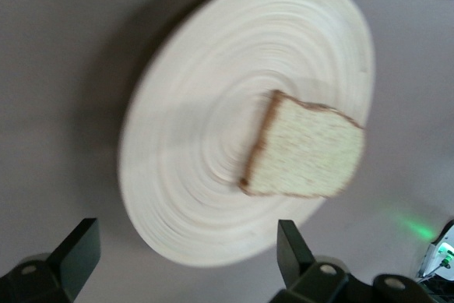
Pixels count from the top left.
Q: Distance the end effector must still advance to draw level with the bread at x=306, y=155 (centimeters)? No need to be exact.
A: Around 18 cm.
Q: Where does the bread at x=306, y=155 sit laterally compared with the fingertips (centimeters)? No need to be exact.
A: Right 12 cm.
